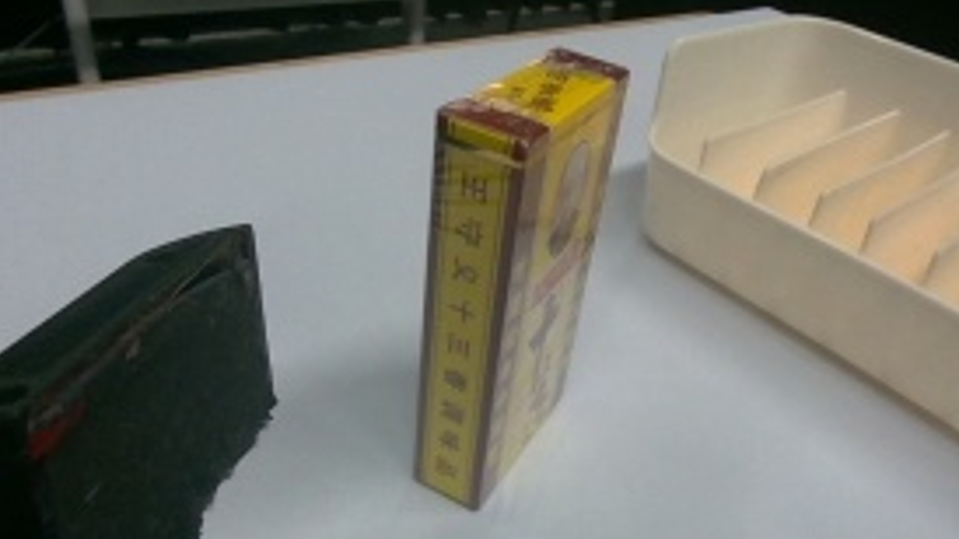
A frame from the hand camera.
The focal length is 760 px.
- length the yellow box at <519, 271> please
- About 12.7 centimetres, I think.
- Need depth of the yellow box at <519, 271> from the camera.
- The yellow box at <519, 271> sits about 18.3 centimetres away.
